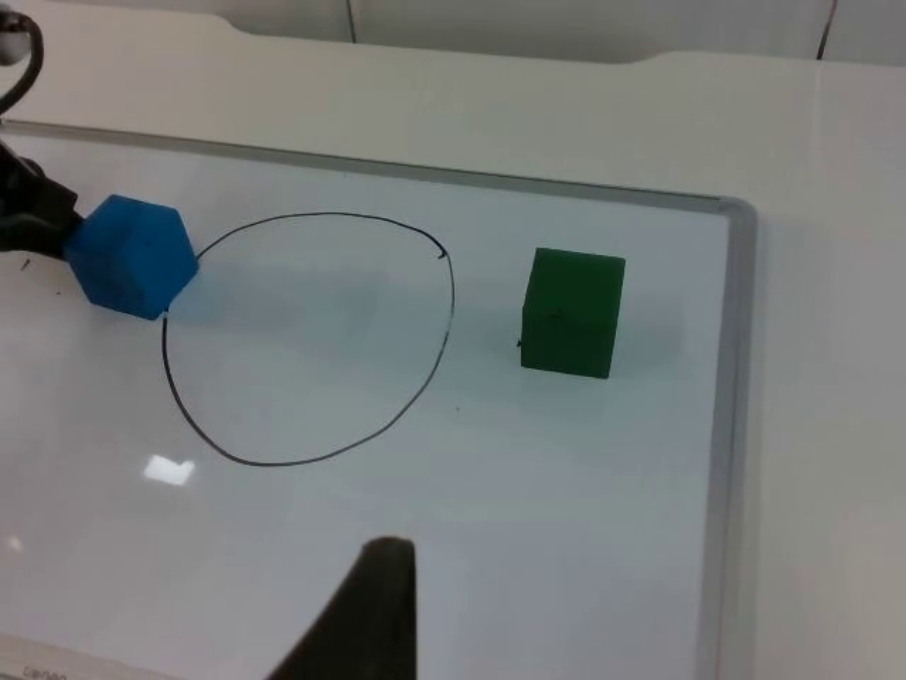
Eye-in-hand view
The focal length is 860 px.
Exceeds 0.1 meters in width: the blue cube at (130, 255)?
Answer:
No
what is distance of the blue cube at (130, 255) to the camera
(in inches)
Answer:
19.3 inches
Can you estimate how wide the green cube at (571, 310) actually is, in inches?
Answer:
1.9 inches
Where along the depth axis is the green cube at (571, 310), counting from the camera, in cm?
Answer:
44.5 centimeters
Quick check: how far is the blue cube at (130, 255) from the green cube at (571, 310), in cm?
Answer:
24.9 centimeters
